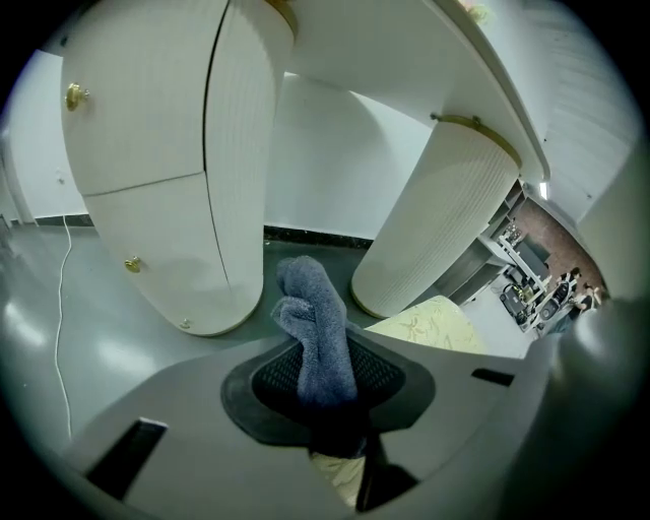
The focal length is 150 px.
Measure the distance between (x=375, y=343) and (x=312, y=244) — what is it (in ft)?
2.677

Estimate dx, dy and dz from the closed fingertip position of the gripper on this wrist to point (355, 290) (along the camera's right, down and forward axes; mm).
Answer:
(135, 93, 565)

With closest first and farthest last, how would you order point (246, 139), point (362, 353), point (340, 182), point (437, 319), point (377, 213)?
point (362, 353) < point (437, 319) < point (246, 139) < point (340, 182) < point (377, 213)

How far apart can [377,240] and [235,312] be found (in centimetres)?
53.4

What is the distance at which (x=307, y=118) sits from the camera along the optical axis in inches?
17.56

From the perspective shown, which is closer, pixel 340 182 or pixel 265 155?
pixel 265 155

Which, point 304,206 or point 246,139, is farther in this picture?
point 304,206

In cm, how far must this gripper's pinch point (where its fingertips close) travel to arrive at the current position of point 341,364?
3.0

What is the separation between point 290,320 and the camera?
0.098 m

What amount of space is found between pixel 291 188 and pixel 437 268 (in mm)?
644

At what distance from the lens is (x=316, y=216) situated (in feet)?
2.503

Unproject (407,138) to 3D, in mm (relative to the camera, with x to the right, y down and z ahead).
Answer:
(377, -543, 539)

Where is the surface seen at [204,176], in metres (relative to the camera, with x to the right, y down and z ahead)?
(-0.148, -0.102, 0.148)

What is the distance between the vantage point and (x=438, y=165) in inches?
11.82

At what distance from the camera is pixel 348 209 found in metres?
0.768

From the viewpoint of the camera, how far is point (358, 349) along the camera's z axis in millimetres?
81

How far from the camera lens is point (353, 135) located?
517mm

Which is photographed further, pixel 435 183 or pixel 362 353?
pixel 435 183

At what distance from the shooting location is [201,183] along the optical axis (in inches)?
5.92

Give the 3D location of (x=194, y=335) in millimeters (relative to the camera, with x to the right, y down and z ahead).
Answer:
(-423, 252, 381)

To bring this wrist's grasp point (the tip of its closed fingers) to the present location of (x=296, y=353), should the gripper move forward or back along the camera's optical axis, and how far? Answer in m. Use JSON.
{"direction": "back", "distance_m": 0.025}

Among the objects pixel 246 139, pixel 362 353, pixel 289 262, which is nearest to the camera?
pixel 362 353

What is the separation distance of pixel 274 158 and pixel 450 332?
711 mm

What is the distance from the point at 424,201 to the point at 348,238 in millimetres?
560

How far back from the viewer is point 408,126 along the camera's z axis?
19.63 inches

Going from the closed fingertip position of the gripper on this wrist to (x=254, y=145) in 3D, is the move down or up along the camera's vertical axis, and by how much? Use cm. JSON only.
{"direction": "up", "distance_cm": 23.5}

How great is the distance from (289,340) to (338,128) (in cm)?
69.0
